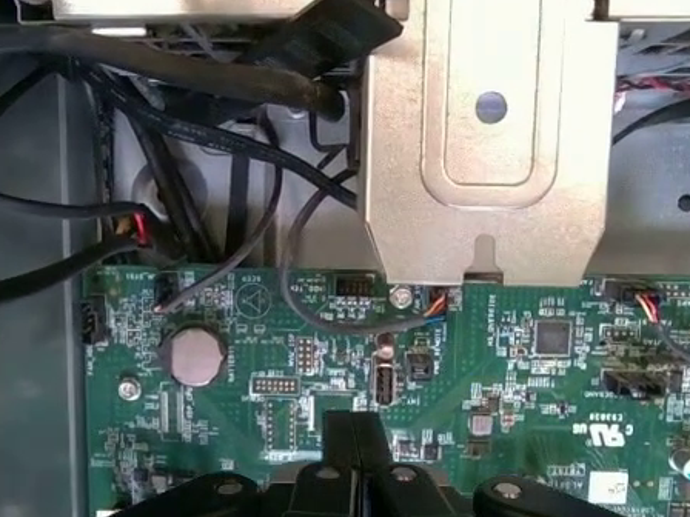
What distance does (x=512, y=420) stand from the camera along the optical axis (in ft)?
0.693

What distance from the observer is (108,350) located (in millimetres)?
207

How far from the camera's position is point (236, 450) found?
0.212 metres

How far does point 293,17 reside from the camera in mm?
117

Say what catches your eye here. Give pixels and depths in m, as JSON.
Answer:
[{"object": "metal bracket", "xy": [485, 116], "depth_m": 0.121}]

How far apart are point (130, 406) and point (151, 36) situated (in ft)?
0.437

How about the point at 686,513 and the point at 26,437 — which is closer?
the point at 26,437

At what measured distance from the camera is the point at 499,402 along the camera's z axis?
0.694ft

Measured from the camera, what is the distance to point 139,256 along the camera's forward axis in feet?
0.692

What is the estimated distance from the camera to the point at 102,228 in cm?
21.5

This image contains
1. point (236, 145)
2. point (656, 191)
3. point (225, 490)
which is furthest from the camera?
point (656, 191)

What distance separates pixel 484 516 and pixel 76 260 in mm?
118

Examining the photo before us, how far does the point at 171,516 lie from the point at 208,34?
99mm

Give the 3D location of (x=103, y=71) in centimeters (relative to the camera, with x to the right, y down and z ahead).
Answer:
(-6.4, -5.0, 15.7)

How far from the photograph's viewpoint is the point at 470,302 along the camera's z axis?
0.681 feet

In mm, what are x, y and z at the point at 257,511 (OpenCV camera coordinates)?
(-15, 43, 102)
